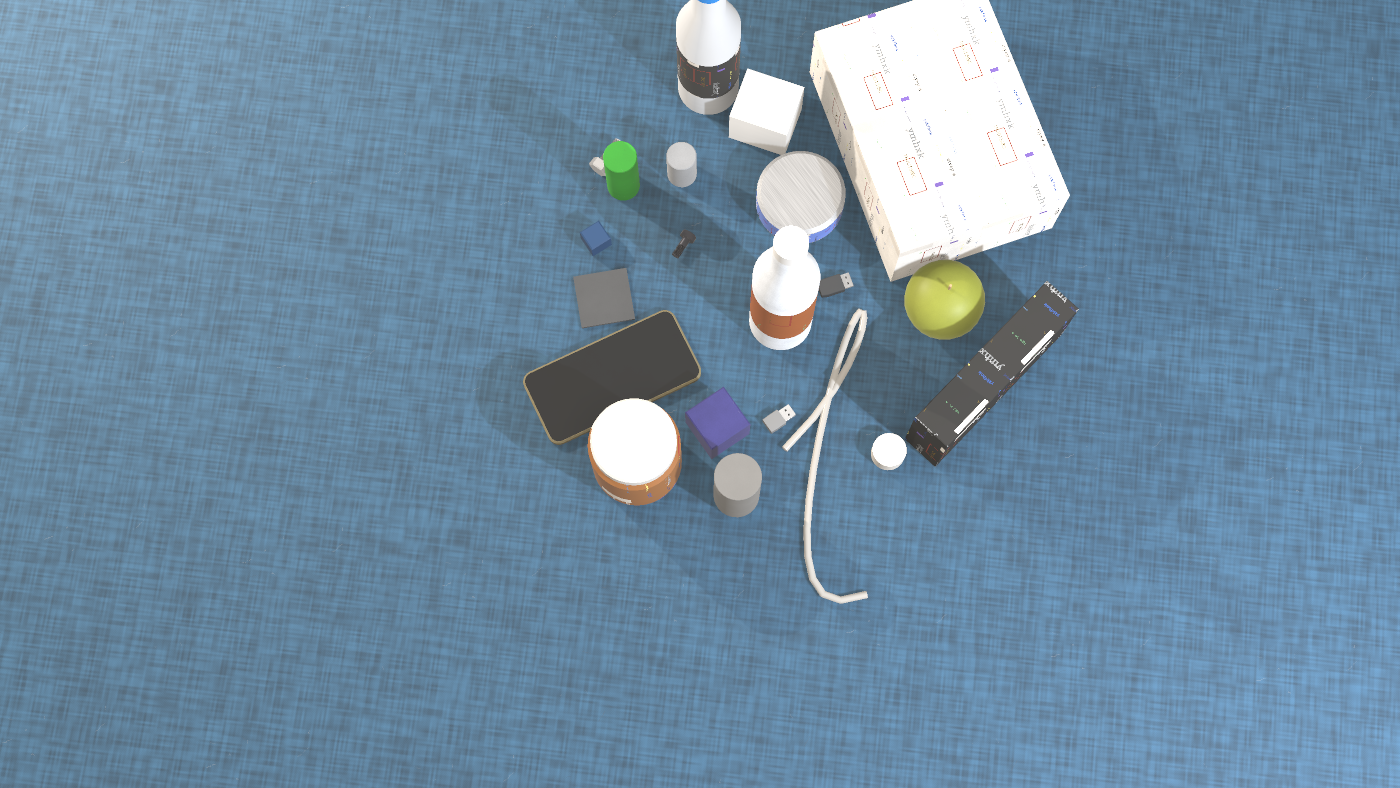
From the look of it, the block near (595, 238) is 5.8 ft from the camera.
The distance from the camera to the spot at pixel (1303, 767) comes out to 5.5 ft.
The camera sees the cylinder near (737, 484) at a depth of 5.4 ft.
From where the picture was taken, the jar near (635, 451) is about 5.4 ft away.
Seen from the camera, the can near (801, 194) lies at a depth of 5.8 ft.
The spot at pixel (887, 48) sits 5.7 ft from the camera.
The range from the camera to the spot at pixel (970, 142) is 5.6 ft.
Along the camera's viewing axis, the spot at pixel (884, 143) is 5.6 ft out.
